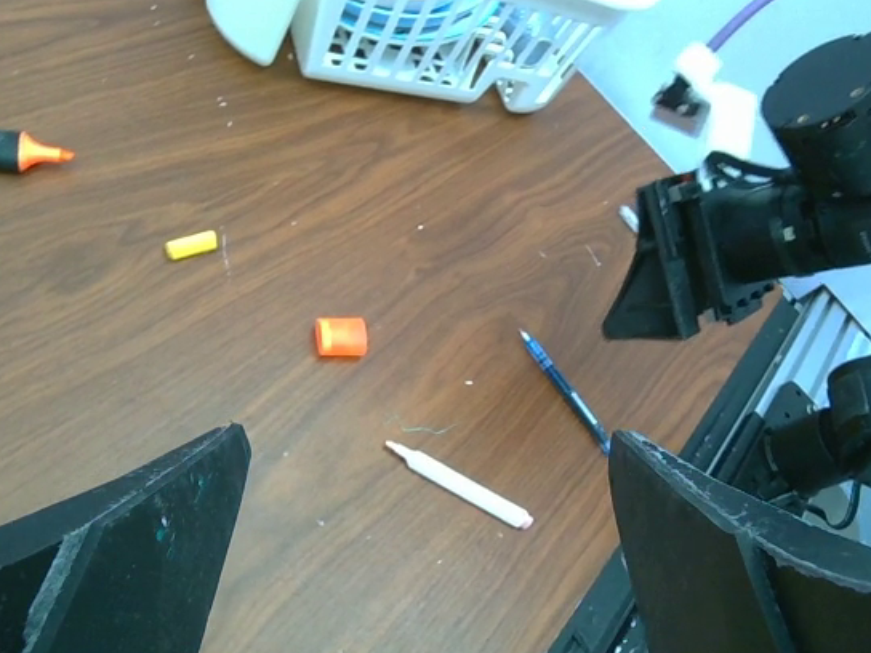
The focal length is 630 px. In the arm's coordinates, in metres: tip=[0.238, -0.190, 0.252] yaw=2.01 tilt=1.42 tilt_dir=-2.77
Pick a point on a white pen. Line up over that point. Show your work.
White pen: at (426, 466)
Where the gripper would land: (258, 602)
Error right in the image ≈ 0.094 m
Error up in the image ≈ 0.090 m
Image right, in the arm's axes = (cos(yaw), sin(yaw)) = (cos(2.01), sin(2.01)) = (-0.425, 0.905)
Image up, in the arm's axes = (-sin(yaw), cos(yaw)) = (-0.905, -0.425)
Move = error right × image right + error up × image up = 0.094 × (-0.425, 0.905) + 0.090 × (-0.905, -0.425) = (-0.121, 0.047) m
Target = tip + move = (0.238, -0.190) + (-0.121, 0.047) = (0.117, -0.143) m
Distance to move = √((-0.121)² + 0.047²) = 0.130 m
Already lined up (within 0.02 m)? 0.130 ≥ 0.02, so no
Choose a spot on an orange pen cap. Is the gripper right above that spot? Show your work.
Orange pen cap: at (338, 335)
Where the gripper would land: (258, 602)
Error right in the image ≈ 0.023 m
Error up in the image ≈ 0.166 m
Image right, in the arm's axes = (cos(yaw), sin(yaw)) = (cos(2.01), sin(2.01)) = (-0.425, 0.905)
Image up, in the arm's axes = (-sin(yaw), cos(yaw)) = (-0.905, -0.425)
Move = error right × image right + error up × image up = 0.023 × (-0.425, 0.905) + 0.166 × (-0.905, -0.425) = (-0.160, -0.050) m
Target = tip + move = (0.238, -0.190) + (-0.160, -0.050) = (0.078, -0.240) m
Distance to move = √((-0.160)² + (-0.050)²) = 0.168 m
Lined up (within 0.02 m)? 0.168 ≥ 0.02, so no
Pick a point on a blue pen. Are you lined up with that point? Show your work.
Blue pen: at (580, 407)
Where the gripper would land: (258, 602)
Error right in the image ≈ 0.222 m
Error up in the image ≈ 0.158 m
Image right, in the arm's axes = (cos(yaw), sin(yaw)) = (cos(2.01), sin(2.01)) = (-0.425, 0.905)
Image up, in the arm's axes = (-sin(yaw), cos(yaw)) = (-0.905, -0.425)
Move = error right × image right + error up × image up = 0.222 × (-0.425, 0.905) + 0.158 × (-0.905, -0.425) = (-0.237, 0.134) m
Target = tip + move = (0.238, -0.190) + (-0.237, 0.134) = (0.001, -0.056) m
Distance to move = √((-0.237)² + 0.134²) = 0.272 m
Lined up (within 0.02 m)? 0.272 ≥ 0.02, so no
